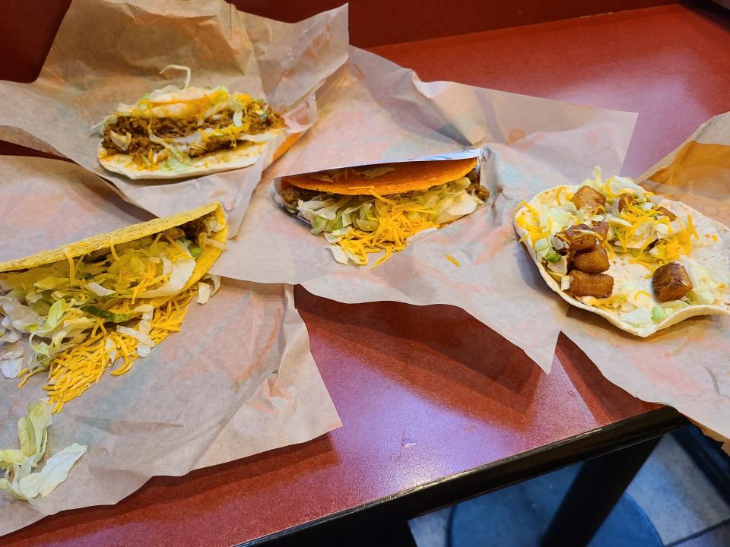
<question>How far does the orange crispy shell at (x=391, y=178) extend at its longest (cm)? Tell me briefly.</question>
<answer>It measures roughly 14.1cm.</answer>
<question>how big is the diced potato at (x=590, y=284) lengthwise
I need it in cm. Tell me briefly.</question>
<answer>Estimated 2.7cm.</answer>
<question>Where along the depth axis is the orange crispy shell at (x=391, y=178), counting from the camera (cm)? Tell me briefly.</question>
<answer>46.7cm.</answer>
